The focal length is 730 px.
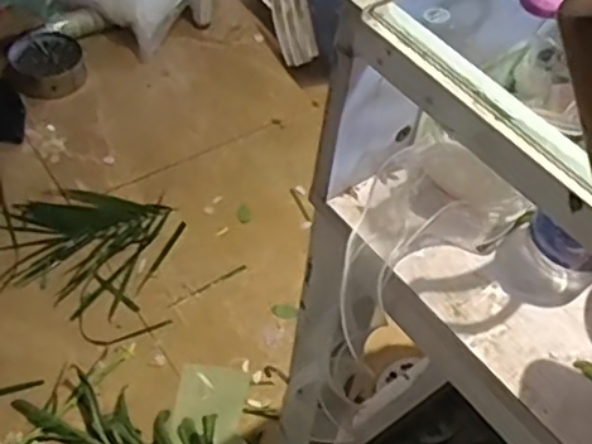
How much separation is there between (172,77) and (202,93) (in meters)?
0.083

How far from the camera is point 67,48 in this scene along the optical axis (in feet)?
4.955

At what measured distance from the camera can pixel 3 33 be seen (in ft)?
4.639

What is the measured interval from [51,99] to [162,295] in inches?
20.28

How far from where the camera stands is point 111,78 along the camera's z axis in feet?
4.908

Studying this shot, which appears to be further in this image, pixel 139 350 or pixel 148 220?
pixel 148 220

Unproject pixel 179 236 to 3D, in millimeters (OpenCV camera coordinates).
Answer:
(-198, 25, 1246)

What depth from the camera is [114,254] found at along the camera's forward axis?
1213 millimetres

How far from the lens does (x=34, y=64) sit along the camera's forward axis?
145.3cm

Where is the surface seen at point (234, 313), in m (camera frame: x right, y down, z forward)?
(-0.099, 0.147, 1.169)

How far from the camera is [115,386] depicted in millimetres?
1062

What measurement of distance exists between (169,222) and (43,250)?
21.2cm

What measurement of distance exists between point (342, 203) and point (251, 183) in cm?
79.7

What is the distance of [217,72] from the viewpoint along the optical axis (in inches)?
60.14

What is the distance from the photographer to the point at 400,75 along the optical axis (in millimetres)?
406

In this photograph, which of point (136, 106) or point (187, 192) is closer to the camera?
point (187, 192)

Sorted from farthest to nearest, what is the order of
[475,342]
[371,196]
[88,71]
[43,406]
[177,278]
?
1. [88,71]
2. [177,278]
3. [43,406]
4. [371,196]
5. [475,342]

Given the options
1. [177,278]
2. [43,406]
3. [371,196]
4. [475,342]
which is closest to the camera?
[475,342]

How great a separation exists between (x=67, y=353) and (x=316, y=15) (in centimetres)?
81.5

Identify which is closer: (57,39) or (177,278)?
(177,278)

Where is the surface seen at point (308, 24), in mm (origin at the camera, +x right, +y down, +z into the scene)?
(26, -402, 1481)

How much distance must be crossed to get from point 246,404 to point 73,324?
0.297 m

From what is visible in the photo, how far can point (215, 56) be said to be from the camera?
1561mm
